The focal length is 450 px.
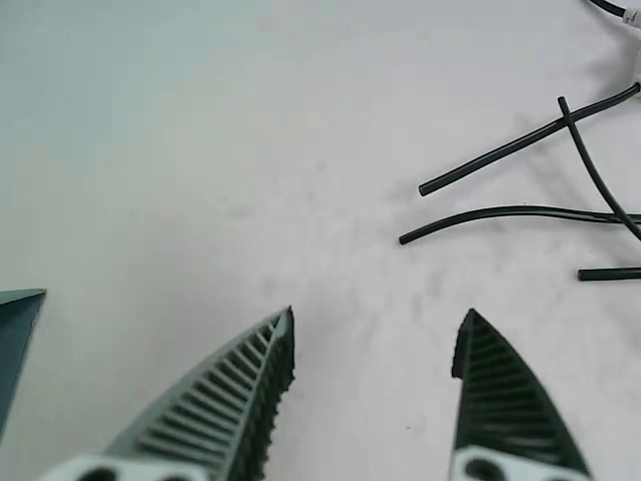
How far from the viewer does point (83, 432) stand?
18.4 centimetres

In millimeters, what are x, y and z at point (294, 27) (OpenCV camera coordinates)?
(-9, -119, 264)

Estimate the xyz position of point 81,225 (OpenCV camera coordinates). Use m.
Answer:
(-0.113, -0.004, 0.226)

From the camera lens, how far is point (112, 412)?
18.5 cm

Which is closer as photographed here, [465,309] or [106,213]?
[465,309]

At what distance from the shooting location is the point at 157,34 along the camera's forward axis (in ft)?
0.912

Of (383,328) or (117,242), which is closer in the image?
(383,328)

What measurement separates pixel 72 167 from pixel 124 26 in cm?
10.4

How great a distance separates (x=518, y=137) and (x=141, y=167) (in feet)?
0.612

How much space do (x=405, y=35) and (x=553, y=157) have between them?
0.103m

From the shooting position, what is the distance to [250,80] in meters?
0.252

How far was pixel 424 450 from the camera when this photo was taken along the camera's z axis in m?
0.165

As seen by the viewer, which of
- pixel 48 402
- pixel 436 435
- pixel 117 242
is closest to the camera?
pixel 436 435

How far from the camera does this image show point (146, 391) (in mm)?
186

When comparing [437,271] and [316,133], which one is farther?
[316,133]

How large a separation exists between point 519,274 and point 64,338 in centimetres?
19.7

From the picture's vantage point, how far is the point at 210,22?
276 mm

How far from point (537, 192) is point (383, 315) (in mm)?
88

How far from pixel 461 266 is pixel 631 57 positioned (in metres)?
0.142

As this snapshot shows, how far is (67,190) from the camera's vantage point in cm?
23.7

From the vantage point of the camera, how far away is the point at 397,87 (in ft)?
0.774

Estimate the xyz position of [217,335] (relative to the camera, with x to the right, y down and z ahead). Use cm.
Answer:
(-3.9, 4.3, 19.3)

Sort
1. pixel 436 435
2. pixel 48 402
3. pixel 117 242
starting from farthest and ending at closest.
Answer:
pixel 117 242 > pixel 48 402 > pixel 436 435
